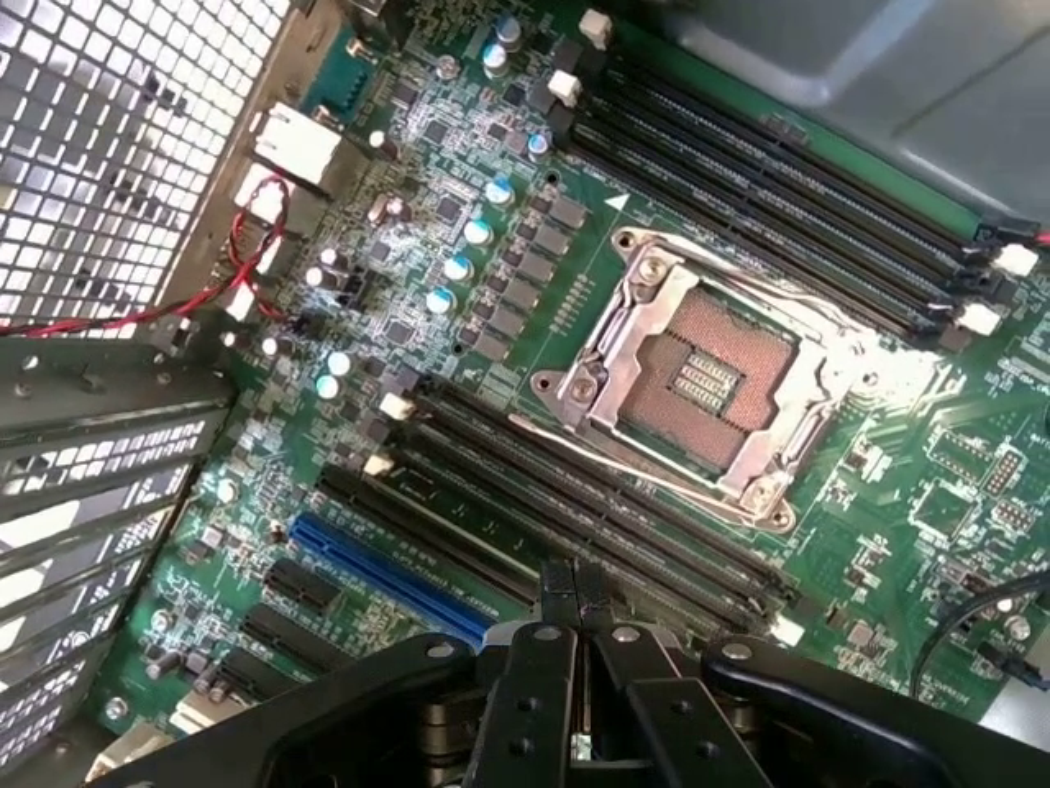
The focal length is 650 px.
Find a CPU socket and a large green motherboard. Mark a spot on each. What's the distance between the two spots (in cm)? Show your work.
CPU socket: pixel (712, 373), depth ≈ 21.8 cm
Large green motherboard: pixel (921, 501), depth ≈ 21.6 cm
Gap across the image ≈ 8.3 cm
Depth gap = 21.8 − 21.6 = 0.2 cm
Distance = √(gap across the image² + depth gap²) = √(8.3² + 0.2²) = 8.3 cm
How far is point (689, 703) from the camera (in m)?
0.09
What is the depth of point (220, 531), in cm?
24.0
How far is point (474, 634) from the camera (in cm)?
22.4
